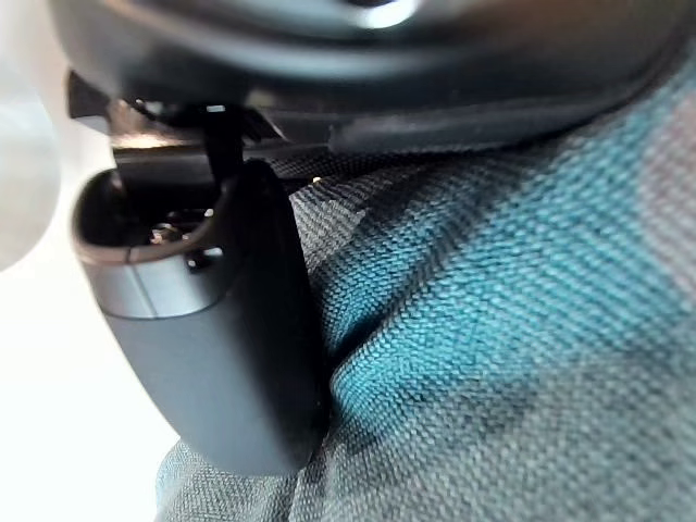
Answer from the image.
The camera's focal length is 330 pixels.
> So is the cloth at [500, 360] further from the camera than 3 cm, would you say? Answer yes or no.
Yes
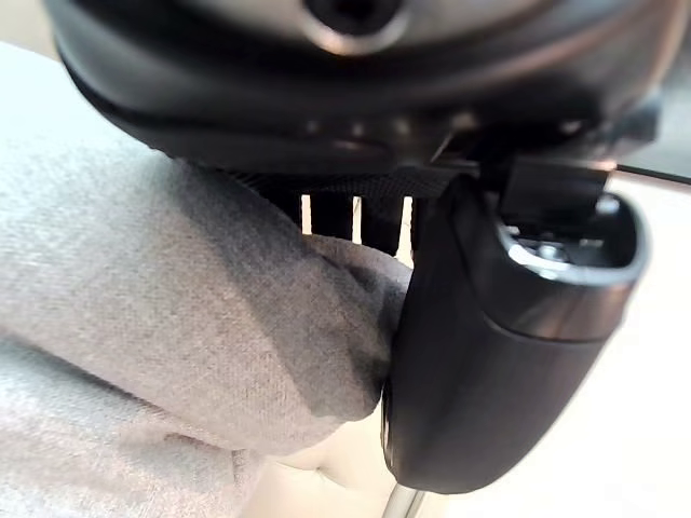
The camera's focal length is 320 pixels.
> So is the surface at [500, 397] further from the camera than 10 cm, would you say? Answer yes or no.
No
